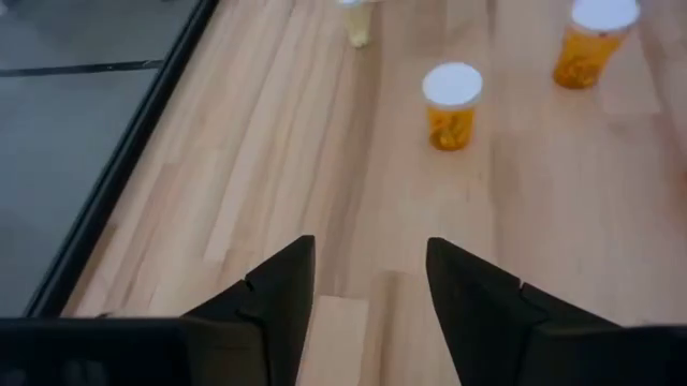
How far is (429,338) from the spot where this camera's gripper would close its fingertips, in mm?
171

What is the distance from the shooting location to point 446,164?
1.032ft

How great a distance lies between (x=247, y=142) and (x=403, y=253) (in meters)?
0.21

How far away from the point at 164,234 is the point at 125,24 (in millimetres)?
2629

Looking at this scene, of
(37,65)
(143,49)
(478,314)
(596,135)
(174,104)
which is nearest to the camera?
(478,314)

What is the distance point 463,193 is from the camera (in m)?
0.30

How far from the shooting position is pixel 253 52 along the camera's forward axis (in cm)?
45.7

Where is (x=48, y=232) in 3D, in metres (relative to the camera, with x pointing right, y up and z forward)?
(-1.322, -0.158, 1.530)

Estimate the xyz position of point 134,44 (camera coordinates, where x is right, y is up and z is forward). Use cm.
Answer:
(-132.5, 95.5, 215.8)

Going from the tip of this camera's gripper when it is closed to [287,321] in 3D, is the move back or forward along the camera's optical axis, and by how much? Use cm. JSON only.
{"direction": "back", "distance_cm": 3.6}

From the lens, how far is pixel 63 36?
240.3 cm

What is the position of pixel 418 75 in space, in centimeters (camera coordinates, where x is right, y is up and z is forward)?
(7.8, 13.1, 37.4)

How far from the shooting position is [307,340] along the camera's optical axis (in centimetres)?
26.8

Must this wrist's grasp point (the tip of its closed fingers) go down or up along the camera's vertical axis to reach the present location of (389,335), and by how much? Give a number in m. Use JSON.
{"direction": "down", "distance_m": 0.084}

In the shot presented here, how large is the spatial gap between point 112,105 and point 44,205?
0.62 metres

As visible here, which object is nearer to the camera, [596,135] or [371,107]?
[596,135]

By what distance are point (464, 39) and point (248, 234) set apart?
12.30 inches

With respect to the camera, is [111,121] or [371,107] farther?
[111,121]

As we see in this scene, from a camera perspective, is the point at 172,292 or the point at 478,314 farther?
the point at 172,292

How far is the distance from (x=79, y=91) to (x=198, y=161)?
2219 millimetres

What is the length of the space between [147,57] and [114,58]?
269mm

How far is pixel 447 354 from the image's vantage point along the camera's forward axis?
243 millimetres

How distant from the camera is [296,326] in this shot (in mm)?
83

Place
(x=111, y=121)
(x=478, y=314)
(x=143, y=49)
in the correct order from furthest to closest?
1. (x=143, y=49)
2. (x=111, y=121)
3. (x=478, y=314)

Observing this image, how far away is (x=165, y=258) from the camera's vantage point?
332 mm

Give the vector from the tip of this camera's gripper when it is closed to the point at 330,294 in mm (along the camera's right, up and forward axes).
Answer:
(-23, -60, 172)

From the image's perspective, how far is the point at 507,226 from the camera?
0.28 meters
